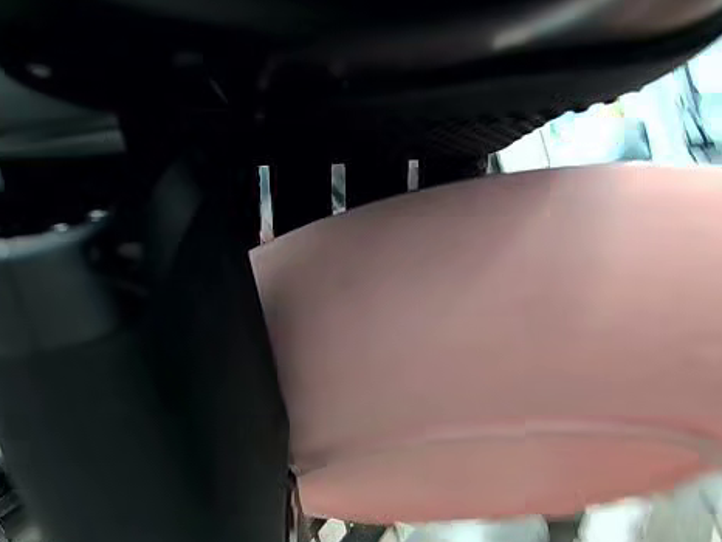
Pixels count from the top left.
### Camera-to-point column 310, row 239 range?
Looks like 8.8cm.

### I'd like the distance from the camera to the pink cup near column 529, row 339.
Estimated at 8.0cm.

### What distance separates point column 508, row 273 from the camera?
It's roughly 8.2cm from the lens.

